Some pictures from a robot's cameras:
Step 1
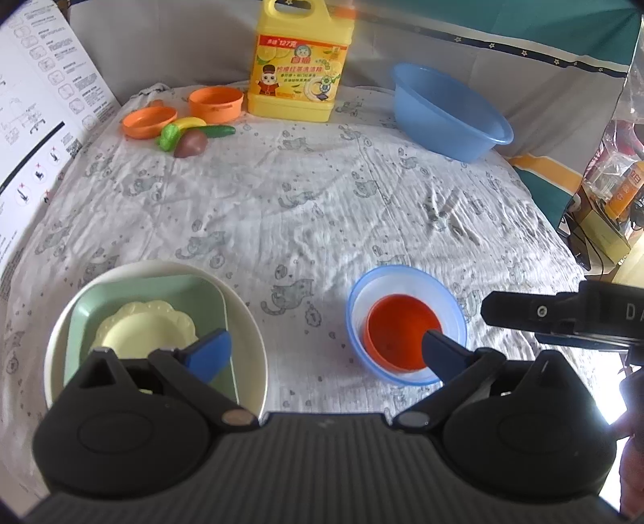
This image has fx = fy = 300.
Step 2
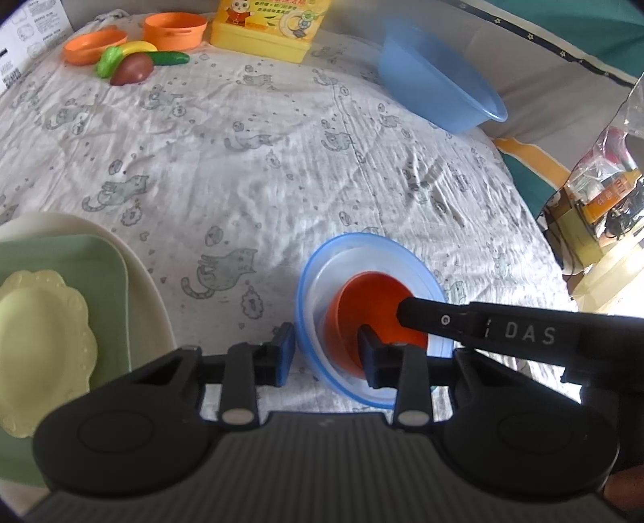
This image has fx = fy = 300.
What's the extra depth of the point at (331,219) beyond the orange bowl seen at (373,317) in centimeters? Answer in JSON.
{"answer_cm": 7.8}

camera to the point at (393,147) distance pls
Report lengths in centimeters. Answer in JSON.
{"answer_cm": 34.7}

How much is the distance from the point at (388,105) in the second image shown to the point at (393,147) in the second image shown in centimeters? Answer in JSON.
{"answer_cm": 10.7}

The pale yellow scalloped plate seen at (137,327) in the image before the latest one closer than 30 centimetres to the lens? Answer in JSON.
{"answer": true}

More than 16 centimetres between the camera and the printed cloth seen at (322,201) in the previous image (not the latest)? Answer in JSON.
{"answer": true}

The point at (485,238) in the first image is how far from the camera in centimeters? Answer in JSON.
{"answer_cm": 38.1}

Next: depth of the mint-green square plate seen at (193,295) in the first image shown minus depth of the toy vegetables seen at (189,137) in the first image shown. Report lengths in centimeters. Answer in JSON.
{"answer_cm": -12.4}

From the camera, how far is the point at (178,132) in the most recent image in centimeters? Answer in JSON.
{"answer_cm": 22.1}

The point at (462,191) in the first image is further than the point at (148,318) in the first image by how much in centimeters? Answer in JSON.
{"answer_cm": 23.9}

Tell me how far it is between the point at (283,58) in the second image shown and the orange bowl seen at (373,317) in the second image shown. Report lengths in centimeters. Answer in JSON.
{"answer_cm": 38.6}

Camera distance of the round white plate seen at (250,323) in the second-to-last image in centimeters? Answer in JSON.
{"answer_cm": 21.5}

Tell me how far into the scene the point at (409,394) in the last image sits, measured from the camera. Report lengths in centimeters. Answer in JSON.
{"answer_cm": 7.0}

